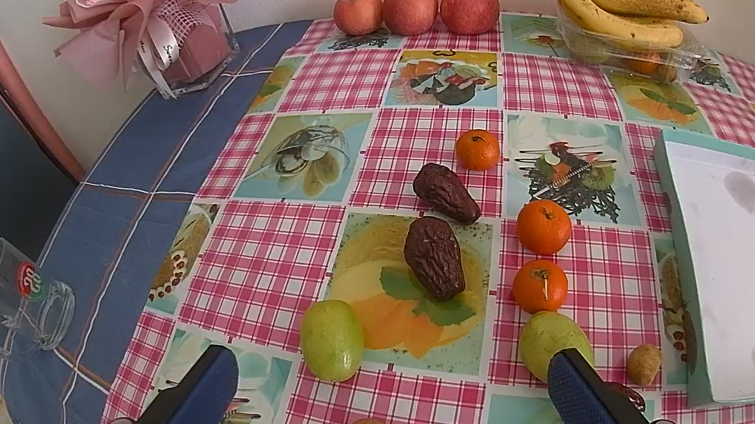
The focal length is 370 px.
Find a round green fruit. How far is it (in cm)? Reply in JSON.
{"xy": [330, 325], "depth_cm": 21.4}
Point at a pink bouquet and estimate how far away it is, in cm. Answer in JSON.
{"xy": [148, 1], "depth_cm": 28.3}
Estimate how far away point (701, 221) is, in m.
0.235
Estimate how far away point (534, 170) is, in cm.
29.7
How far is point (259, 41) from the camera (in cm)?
53.2
